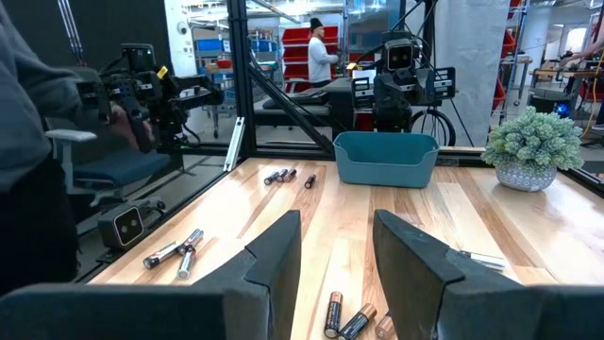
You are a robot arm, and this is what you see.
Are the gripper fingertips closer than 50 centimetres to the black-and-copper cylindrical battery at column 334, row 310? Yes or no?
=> Yes.
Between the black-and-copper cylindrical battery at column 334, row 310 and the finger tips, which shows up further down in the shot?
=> The black-and-copper cylindrical battery at column 334, row 310.
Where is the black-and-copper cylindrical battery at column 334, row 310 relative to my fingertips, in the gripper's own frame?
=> 1.7 centimetres right, then 17.5 centimetres down, then 13.7 centimetres forward.
